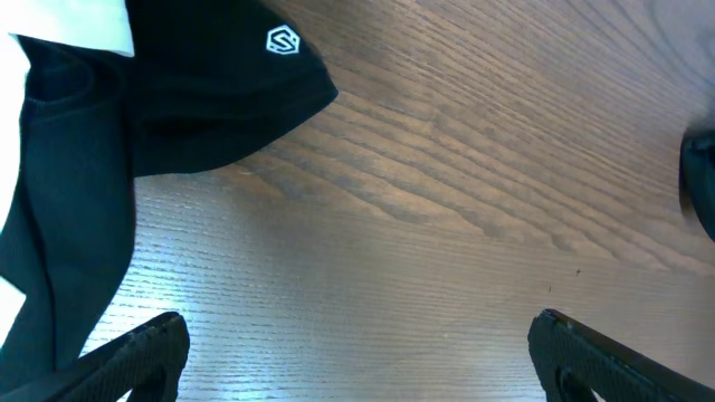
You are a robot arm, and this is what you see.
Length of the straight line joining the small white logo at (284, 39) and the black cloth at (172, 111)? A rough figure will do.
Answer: approx 7 cm
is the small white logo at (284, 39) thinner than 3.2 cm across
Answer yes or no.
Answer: yes
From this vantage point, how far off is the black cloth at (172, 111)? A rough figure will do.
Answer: The camera is 17 cm from the black cloth at (172, 111).
